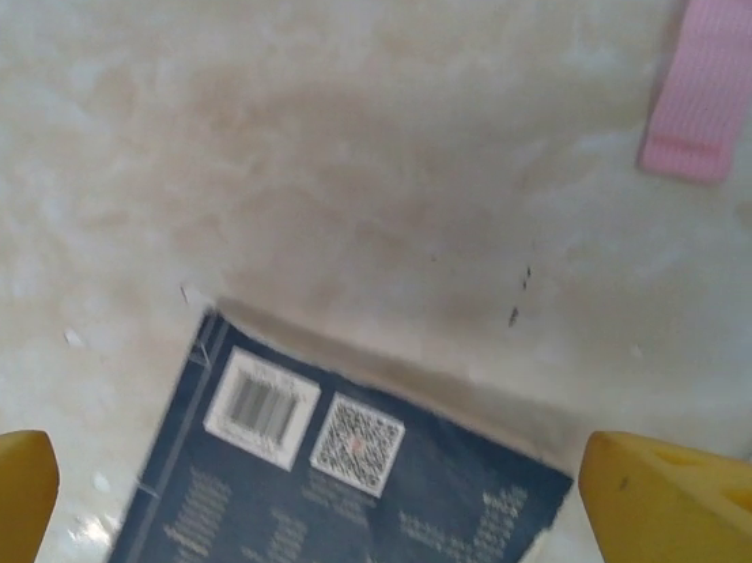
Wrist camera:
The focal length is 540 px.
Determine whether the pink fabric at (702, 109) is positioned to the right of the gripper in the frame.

Yes.

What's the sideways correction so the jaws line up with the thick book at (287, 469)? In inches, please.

Left: 0.4in.

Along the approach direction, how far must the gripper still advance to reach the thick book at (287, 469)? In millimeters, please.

61mm.

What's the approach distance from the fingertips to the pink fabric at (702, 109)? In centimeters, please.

11.2cm.

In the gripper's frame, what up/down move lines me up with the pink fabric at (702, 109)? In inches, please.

Up: 1.6in.

